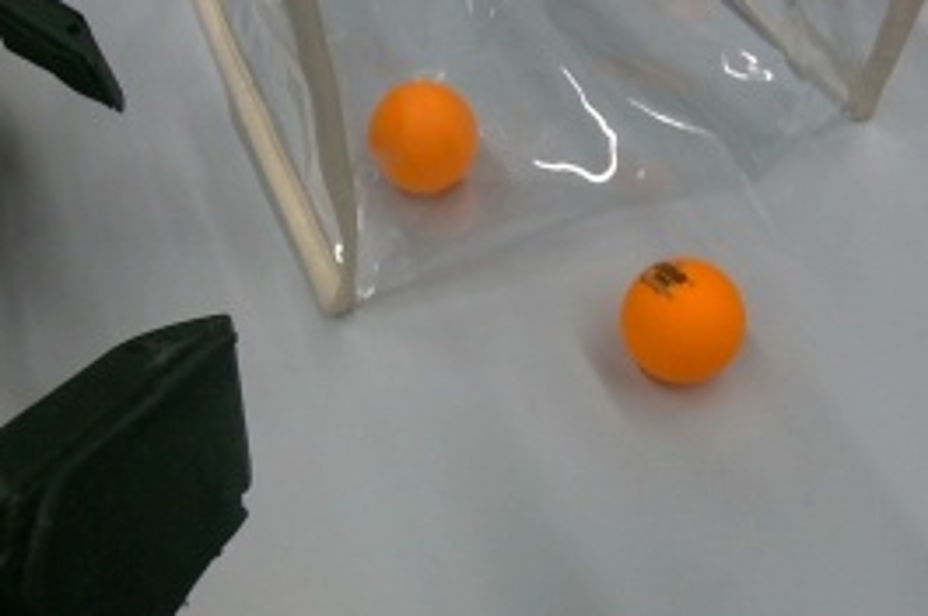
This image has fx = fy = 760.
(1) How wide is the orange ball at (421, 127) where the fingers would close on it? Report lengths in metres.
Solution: 0.037
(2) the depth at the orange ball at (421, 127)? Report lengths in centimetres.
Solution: 26.3
